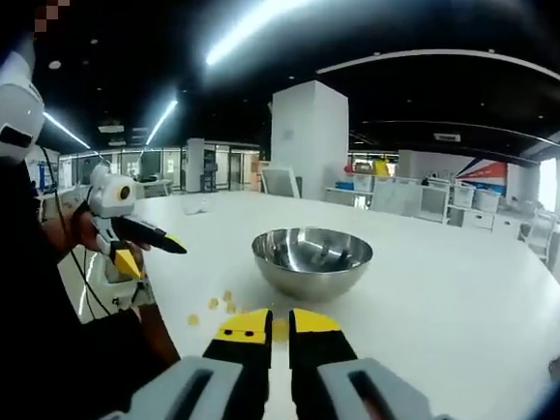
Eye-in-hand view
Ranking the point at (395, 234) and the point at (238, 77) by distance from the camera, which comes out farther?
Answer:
the point at (238, 77)
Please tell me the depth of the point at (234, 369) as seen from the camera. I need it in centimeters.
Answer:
5 centimetres
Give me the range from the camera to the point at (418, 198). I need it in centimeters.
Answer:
143 centimetres
